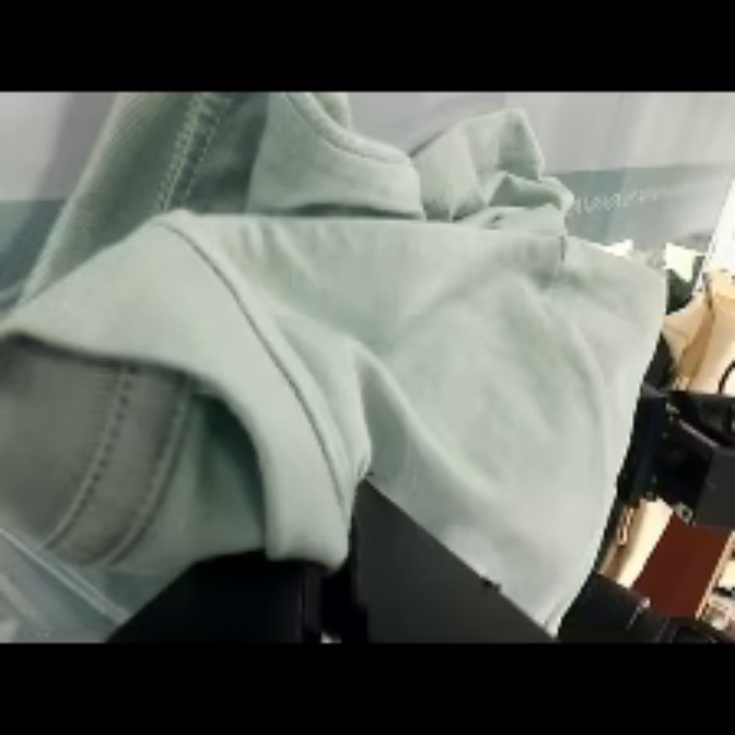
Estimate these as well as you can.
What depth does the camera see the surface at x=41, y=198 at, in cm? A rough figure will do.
16
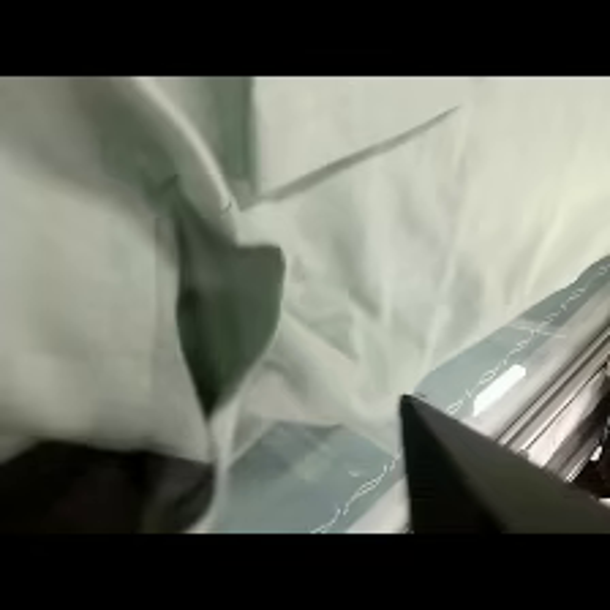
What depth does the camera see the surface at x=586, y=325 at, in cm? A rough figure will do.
45
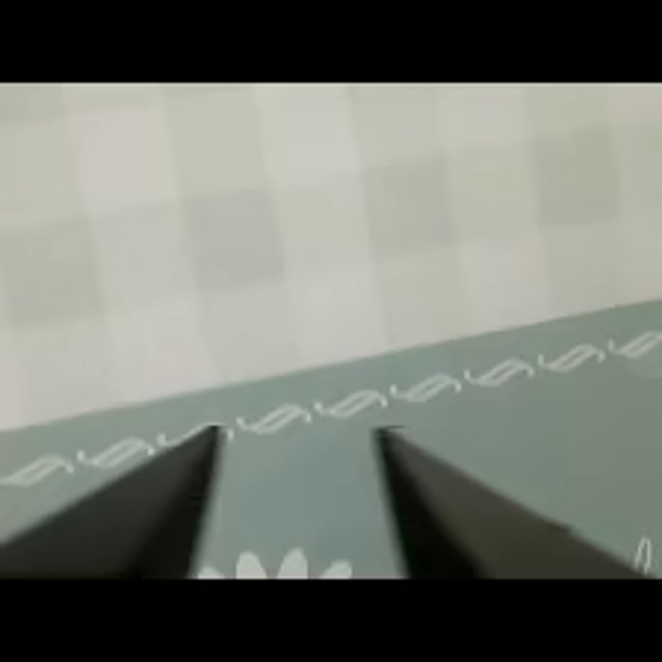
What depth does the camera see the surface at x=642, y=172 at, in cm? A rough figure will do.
32
